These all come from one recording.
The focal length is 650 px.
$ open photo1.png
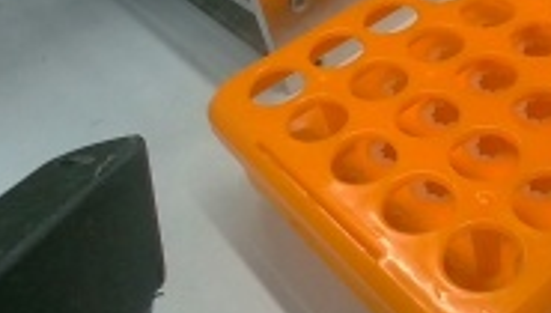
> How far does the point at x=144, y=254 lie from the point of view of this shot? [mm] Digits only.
90
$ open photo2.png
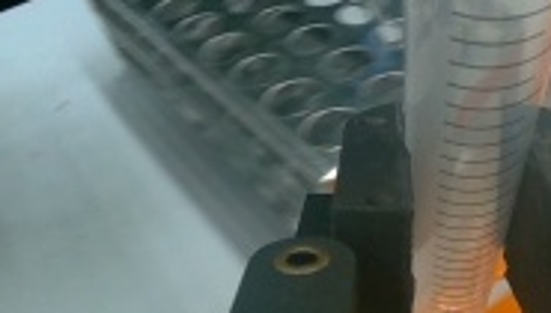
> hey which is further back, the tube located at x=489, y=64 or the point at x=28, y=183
point at x=28, y=183
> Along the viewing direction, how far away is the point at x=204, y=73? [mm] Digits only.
246
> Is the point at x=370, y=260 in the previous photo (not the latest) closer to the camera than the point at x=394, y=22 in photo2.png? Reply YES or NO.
YES
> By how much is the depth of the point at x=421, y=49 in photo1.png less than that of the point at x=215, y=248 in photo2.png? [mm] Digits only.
79
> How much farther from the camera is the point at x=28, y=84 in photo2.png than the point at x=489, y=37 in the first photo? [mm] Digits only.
229
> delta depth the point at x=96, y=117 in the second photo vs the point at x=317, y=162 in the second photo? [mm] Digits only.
183
